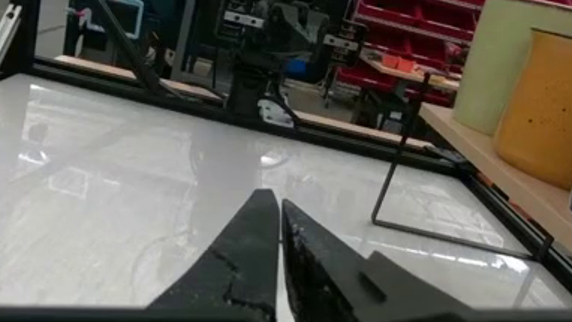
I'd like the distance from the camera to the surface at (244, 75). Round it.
0.74 m
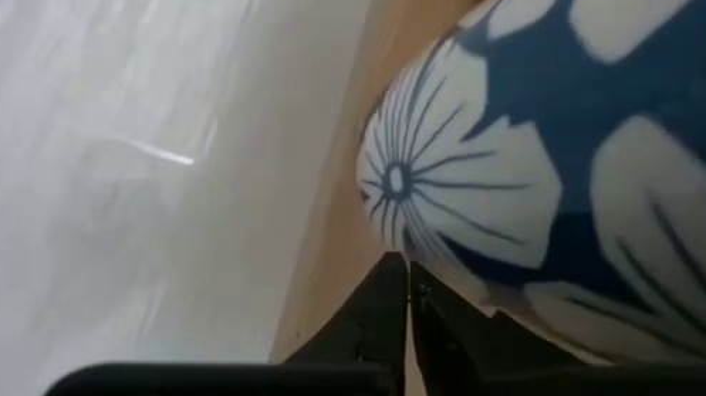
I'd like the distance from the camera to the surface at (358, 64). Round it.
0.29 m
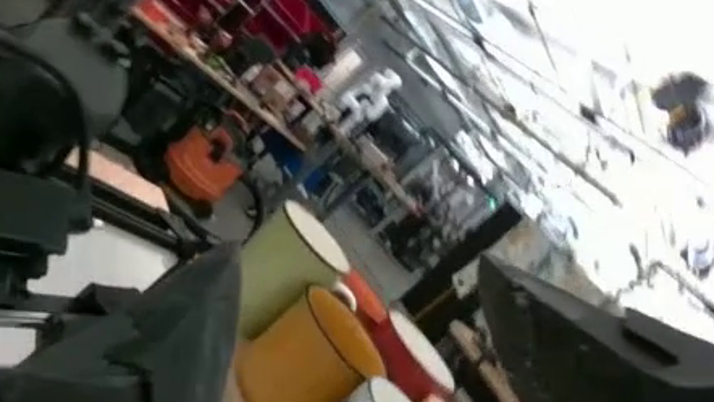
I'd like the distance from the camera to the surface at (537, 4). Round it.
4.80 m
